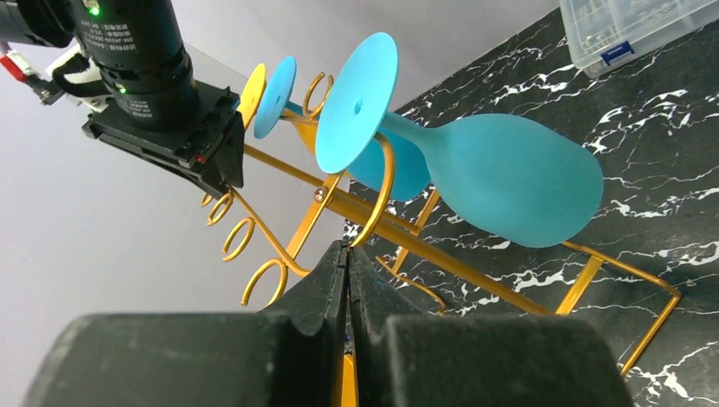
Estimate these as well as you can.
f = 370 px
How far from the camera would you say the surface at (337, 108) is (millimetres)? Format: JSON
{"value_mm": 206}
Could you estimate how far the surface at (593, 275) is from the camera (millimetres)? Format: JSON
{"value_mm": 366}
Which is farther from the spot the photo was taken from, the surface at (221, 142) or the surface at (347, 103)? Format: JSON
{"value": "surface at (221, 142)"}
Is the surface at (528, 175) less than 410 millimetres out from the lens? Format: JSON
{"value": true}
Now find how far the surface at (593, 275) is from the surface at (528, 175). Use millimetres. Format: JSON
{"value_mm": 216}
